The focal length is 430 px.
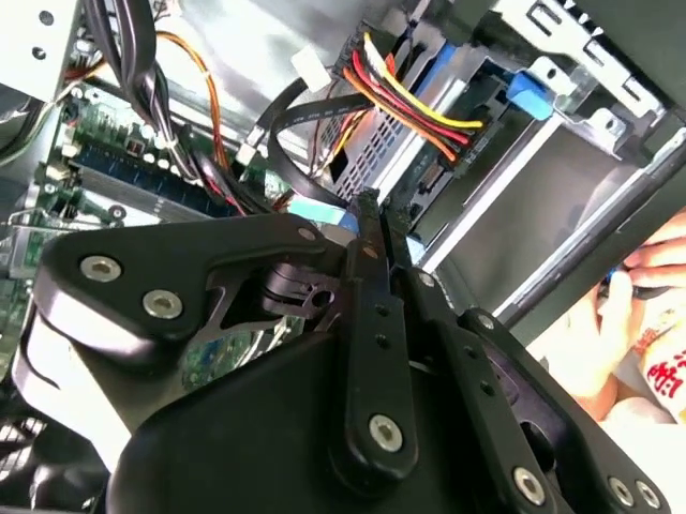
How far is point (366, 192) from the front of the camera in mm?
160

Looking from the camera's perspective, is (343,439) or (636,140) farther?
(636,140)

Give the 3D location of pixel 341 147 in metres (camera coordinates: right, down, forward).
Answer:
(0.000, -0.061, 0.241)

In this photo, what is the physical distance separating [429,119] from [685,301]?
60.3 centimetres

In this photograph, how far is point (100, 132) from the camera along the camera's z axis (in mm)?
269

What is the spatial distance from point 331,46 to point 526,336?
0.211 meters

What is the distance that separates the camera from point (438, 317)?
10.9 cm

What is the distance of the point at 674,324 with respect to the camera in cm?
56.6

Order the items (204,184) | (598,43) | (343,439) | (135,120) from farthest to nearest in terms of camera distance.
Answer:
(135,120)
(204,184)
(598,43)
(343,439)

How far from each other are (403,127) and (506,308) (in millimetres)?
97

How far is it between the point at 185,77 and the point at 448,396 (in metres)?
0.264

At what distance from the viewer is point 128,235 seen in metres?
0.081

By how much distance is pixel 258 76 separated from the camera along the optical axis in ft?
0.918

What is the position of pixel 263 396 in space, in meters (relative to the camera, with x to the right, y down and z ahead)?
(-0.012, 0.023, 0.068)

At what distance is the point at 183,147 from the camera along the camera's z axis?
0.736 feet

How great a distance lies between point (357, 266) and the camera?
4.29 inches

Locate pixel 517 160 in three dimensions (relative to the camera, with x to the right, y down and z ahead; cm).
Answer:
(7.0, -3.8, 16.9)

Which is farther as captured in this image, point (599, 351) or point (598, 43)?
point (599, 351)

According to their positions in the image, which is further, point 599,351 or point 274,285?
point 599,351

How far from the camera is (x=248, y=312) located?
107 millimetres

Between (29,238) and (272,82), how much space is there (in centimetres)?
19.6

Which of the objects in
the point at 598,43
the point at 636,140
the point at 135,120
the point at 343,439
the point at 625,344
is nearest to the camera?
the point at 343,439

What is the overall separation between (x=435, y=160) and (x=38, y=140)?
0.849 feet
